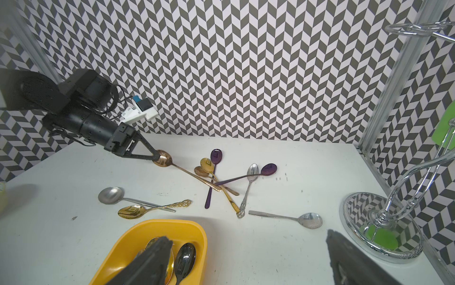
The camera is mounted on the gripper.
Query: If the gold spoon at [131, 212] were moved to the opposite side of the gripper, would it then be to the right of the gripper from the camera's view?
Result: yes
Query: Horizontally in the camera view, the space between the gold spoon at [131, 212] and the dark purple spoon at [217, 154] lies on which side of the gold spoon at [131, 212], right or left?
Result: right
